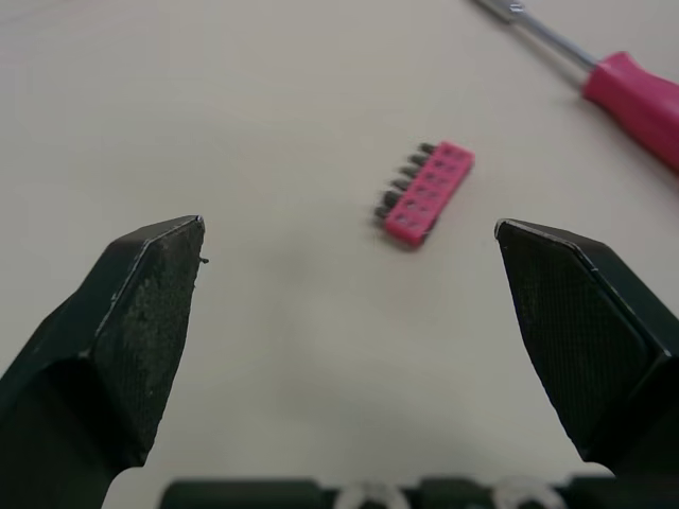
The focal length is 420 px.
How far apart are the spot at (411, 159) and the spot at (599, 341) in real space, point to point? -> Roughly 0.134 m.
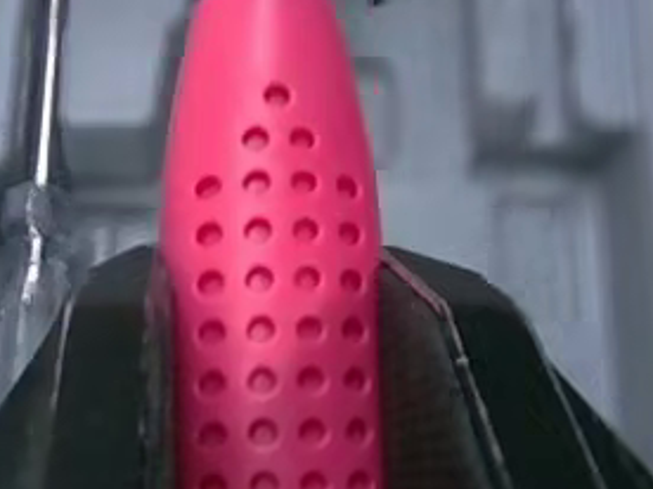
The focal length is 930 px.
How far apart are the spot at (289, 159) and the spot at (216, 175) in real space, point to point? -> Roughly 0.007 m.
